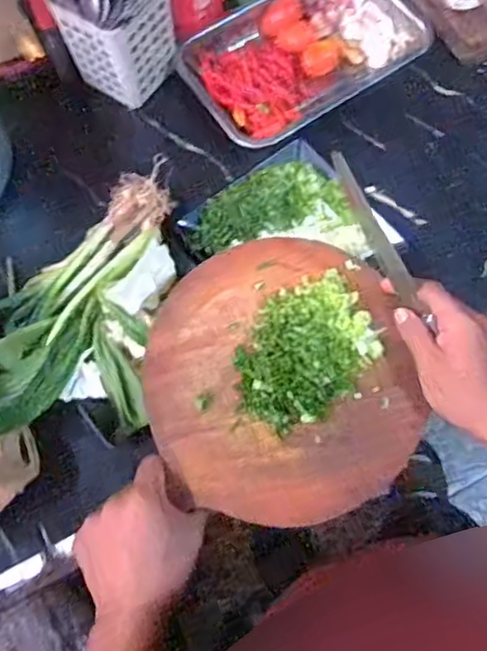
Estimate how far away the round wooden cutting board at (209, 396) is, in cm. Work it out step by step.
Edges: (145, 407), (430, 409)
True span ≈ 25.8 cm
Span in pixels = √((430 − 145)² + (409 − 407)²) = 285 px
Focal length ≈ 590 px
Depth = focal length × true span ÷ span in pixels = 590 × 25.8 ÷ 285 = 53.4 cm
